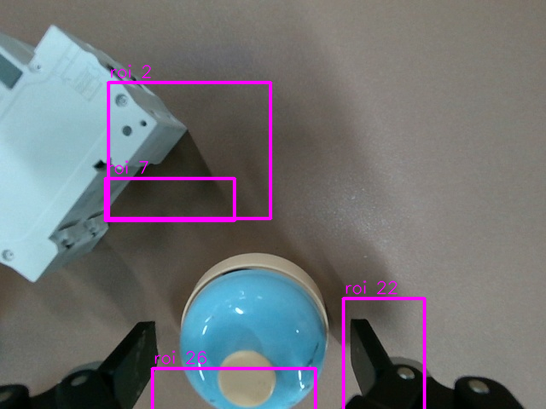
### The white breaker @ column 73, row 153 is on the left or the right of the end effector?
Left

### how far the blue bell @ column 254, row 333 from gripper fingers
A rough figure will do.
5cm

